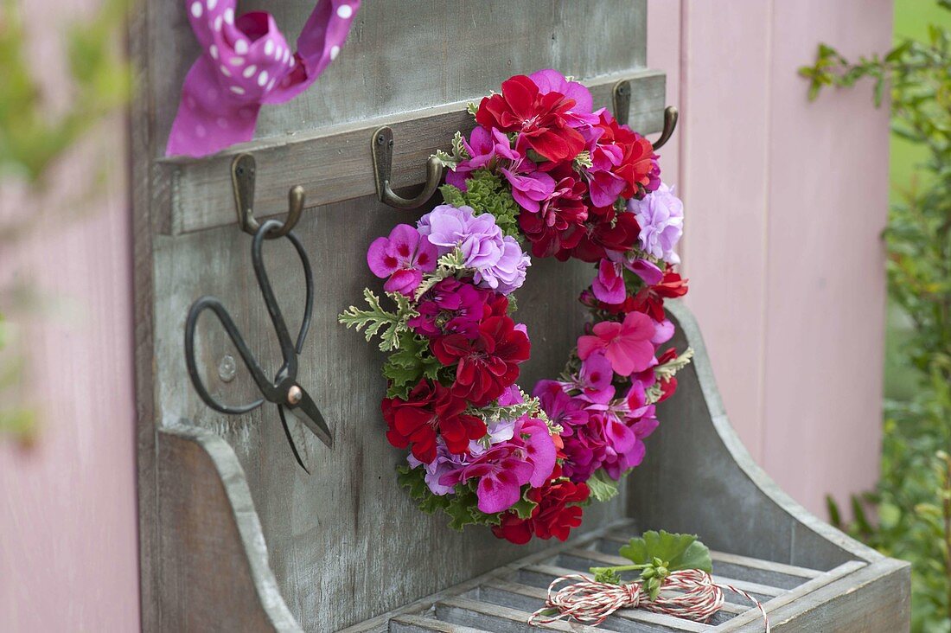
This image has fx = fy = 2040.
1. Give me the longest visible dimension of the flower wreath located at <476, 333>. Report lengths in m. Digits only.
0.29
2. 0.31 m of clearance, enough for the flower wreath located at <476, 333>? Answer yes or no.
Yes.
3. Compare the real-world size of the scissor handle located at <272, 300> and the twine bundle located at <631, 596>. Which is larger?
twine bundle
4. What size is the vintage scissors located at <289, 349> along its longest edge? Report lengths in m. Digits only.
0.14
